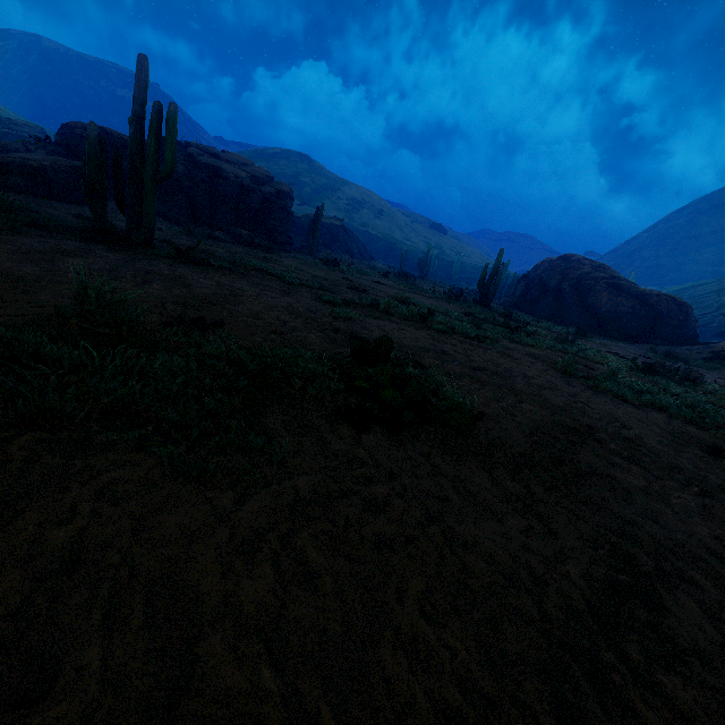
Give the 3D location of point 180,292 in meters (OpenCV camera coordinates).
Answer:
(-2.62, -1.00, 5.22)

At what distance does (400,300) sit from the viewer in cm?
1216

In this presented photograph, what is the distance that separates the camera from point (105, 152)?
7691 mm

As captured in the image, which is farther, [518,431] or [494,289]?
[494,289]

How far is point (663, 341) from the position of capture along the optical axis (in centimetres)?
2061

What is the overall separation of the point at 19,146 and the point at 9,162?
9.96 meters

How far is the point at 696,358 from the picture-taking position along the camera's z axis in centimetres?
1783

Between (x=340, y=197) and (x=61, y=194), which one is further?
(x=340, y=197)

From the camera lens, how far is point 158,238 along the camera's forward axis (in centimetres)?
1096

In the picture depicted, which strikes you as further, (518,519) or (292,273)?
(292,273)

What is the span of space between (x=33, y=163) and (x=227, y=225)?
24.2ft

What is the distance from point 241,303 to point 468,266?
226ft

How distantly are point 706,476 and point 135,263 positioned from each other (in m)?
8.61

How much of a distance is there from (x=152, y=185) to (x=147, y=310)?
18.2ft

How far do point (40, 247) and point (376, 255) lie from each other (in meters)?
59.2

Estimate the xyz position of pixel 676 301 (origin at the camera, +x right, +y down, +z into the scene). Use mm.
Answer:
(18021, -3474, 20781)

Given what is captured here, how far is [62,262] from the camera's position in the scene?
5262 mm

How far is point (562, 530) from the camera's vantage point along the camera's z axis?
211 cm

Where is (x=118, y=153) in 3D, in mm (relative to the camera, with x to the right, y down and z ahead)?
(-5614, -4806, 8336)

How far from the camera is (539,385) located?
18.3 feet

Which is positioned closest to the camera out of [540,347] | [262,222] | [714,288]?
[540,347]

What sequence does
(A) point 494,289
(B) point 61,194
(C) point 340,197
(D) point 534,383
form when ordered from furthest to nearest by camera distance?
(C) point 340,197
(A) point 494,289
(B) point 61,194
(D) point 534,383

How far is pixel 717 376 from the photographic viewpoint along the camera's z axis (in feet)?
48.8
